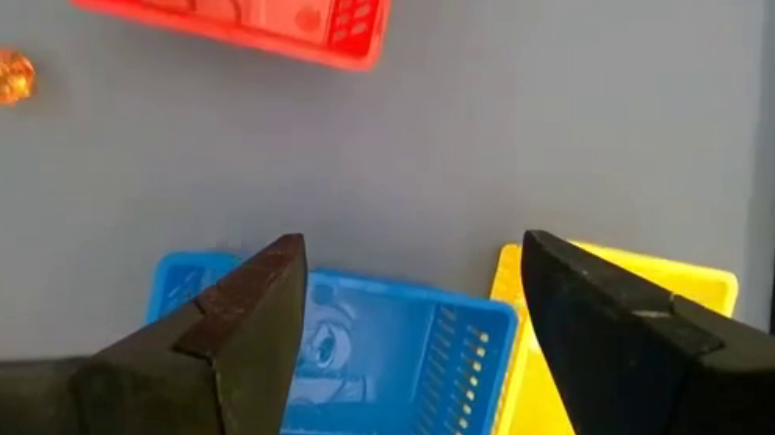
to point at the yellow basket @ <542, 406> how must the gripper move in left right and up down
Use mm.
94 mm to the right and 174 mm down.
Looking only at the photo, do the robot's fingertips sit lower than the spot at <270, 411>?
No.
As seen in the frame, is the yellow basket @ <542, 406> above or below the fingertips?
Below.
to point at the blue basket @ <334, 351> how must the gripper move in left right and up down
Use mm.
26 mm to the left and 121 mm down.
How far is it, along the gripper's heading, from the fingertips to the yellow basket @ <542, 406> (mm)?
133 mm.
